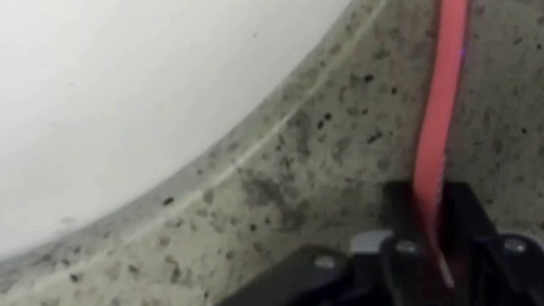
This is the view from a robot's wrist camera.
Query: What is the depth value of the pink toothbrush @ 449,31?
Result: approx. 6.0 inches
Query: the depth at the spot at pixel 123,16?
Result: approx. 7.1 inches
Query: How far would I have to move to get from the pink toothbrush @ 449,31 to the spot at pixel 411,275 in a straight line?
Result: approx. 2.9 inches
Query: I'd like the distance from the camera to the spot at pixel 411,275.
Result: approx. 4.5 inches
